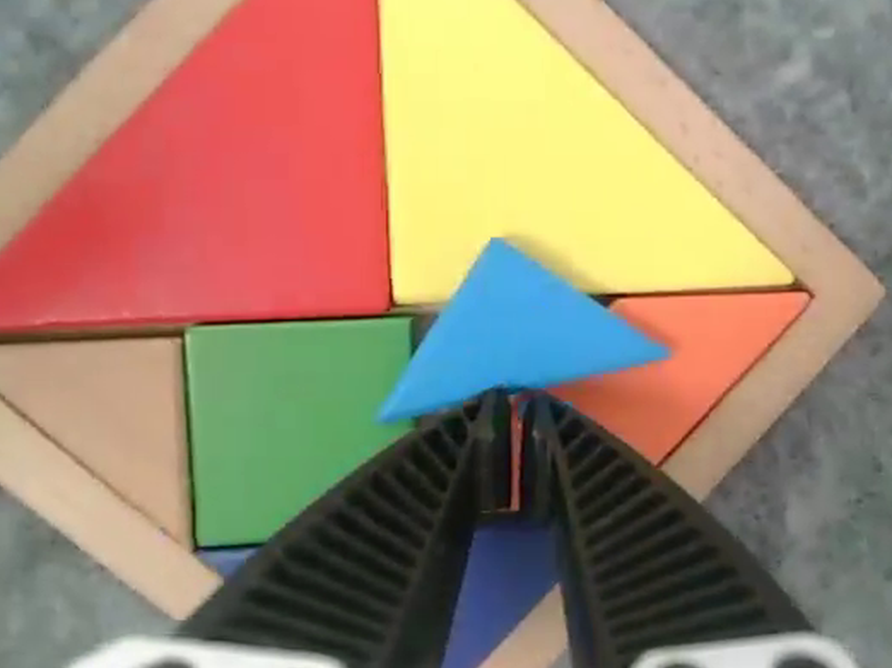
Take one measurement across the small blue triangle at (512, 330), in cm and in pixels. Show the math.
True size ≈ 2.6 cm
Opposite edges: (492, 239), (525, 389)
Size in the image = √((525 - 492)² + (389 - 239)²) = 154 px
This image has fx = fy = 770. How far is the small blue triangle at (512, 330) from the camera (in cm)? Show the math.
Distance from the camera = focal length · true size / size in the image = 770 · 2.6 / 154 = 13.0 cm
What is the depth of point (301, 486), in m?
0.132
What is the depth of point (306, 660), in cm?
7.4
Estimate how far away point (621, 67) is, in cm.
13.2
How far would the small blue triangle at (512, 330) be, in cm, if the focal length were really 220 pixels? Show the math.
Distance from the camera = focal length · true size / size in the image = 220 · 2.6 / 154 = 3.7 cm
